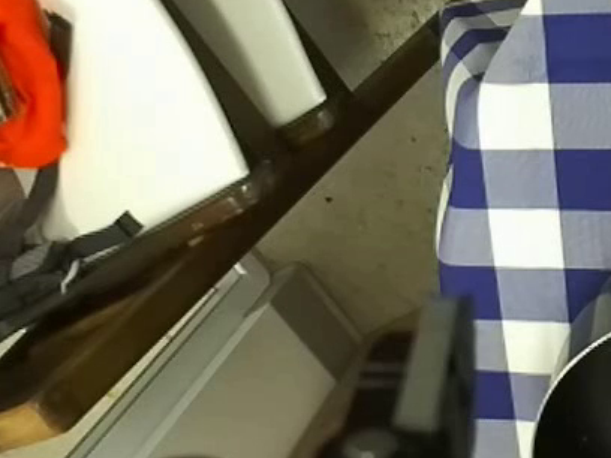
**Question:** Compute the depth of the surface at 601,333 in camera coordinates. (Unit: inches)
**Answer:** 22 in

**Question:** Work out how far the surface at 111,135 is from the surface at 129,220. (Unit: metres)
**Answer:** 0.08 m

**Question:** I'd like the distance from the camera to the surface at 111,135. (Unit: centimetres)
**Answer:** 99 cm

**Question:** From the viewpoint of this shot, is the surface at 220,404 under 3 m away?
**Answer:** yes

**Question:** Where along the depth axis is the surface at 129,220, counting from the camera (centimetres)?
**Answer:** 102 cm

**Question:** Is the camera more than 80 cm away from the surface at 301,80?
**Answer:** yes

